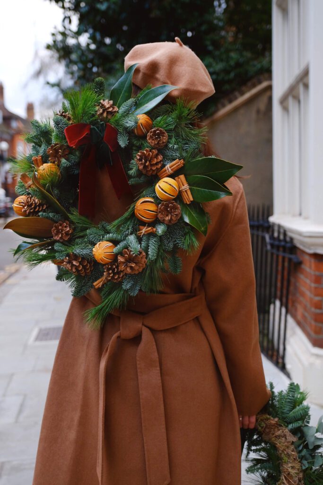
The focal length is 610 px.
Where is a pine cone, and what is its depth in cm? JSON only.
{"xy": [78, 264], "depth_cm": 140.5}
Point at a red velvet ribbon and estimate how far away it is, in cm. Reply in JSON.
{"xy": [89, 163], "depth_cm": 145.4}
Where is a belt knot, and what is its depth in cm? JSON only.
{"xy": [130, 324], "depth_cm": 149.6}
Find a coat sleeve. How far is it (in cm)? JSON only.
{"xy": [237, 307], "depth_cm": 155.5}
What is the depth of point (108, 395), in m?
1.487
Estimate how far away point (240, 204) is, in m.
1.470
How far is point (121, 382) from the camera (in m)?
1.491
